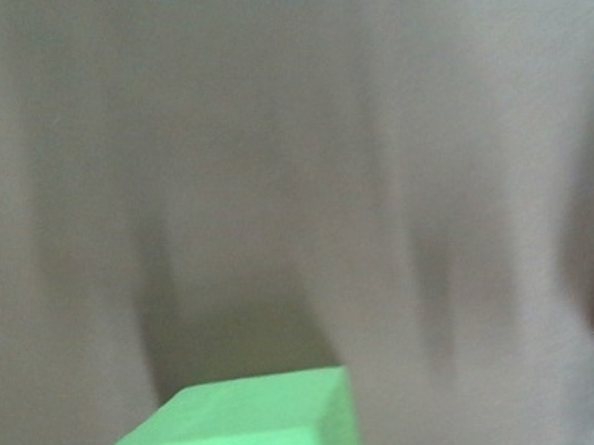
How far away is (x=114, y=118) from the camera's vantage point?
0.231m

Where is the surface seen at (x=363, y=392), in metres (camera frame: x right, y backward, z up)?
(0.023, -0.214, -0.059)

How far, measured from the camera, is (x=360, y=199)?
210mm

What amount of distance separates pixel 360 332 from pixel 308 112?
2.99 inches

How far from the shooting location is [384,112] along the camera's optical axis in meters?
0.207

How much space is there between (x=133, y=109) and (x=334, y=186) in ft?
0.247

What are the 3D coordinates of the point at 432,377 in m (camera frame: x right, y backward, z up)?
(0.046, -0.207, -0.053)

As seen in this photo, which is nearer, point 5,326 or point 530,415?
point 530,415

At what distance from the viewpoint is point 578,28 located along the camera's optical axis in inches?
7.45

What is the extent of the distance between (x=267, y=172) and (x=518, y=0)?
3.81 inches

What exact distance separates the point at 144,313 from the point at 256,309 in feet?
0.139

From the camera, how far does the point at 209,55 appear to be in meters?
0.221

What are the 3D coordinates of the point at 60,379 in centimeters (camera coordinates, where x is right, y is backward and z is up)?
(-8.9, -24.4, -6.0)

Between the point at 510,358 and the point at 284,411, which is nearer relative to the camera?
the point at 284,411

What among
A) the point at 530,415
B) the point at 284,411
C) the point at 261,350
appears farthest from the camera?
the point at 261,350

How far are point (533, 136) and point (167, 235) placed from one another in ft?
0.423

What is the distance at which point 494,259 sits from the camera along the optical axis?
200 millimetres

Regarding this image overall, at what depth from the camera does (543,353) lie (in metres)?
0.197

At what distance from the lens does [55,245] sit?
9.48 inches

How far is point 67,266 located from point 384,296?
11.7 centimetres

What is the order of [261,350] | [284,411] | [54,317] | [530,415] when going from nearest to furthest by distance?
[284,411] → [530,415] → [261,350] → [54,317]

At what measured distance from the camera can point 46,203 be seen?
0.240m
